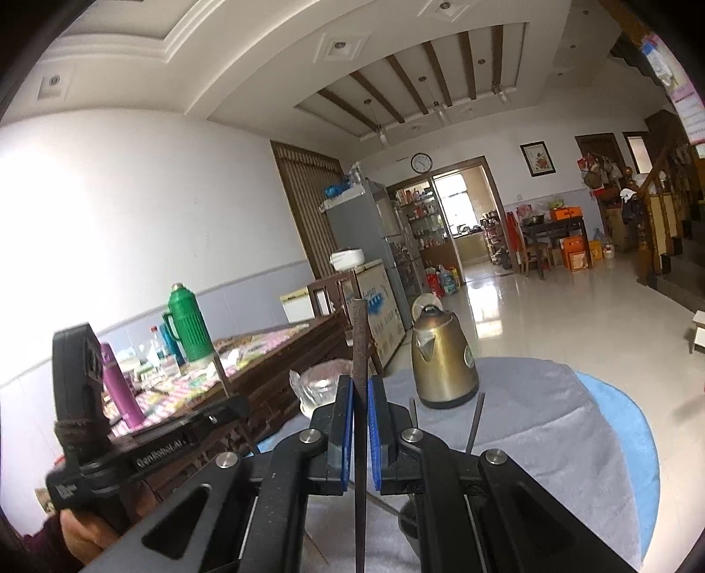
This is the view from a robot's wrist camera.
Distance from camera: which is greater, the spot at pixel (456, 226) or the spot at pixel (513, 244)?
Answer:
the spot at pixel (456, 226)
Distance from camera: which is greater, the spot at pixel (196, 249) or the spot at pixel (492, 131)?
Answer:
the spot at pixel (492, 131)
Distance from camera: which is greater, the spot at pixel (294, 455) or the spot at pixel (267, 174)?
Answer:
the spot at pixel (267, 174)
does the spot at pixel (382, 94) exceed 6 feet in distance from the camera
Answer:
yes
What's the distance between the spot at pixel (267, 174) and the spot at pixel (513, 244)? No need to be exact.
Answer:
12 feet
Give the 3D distance separating the spot at pixel (492, 131) and the spot at pixel (382, 94). No need to be exact.
Answer:
7 feet
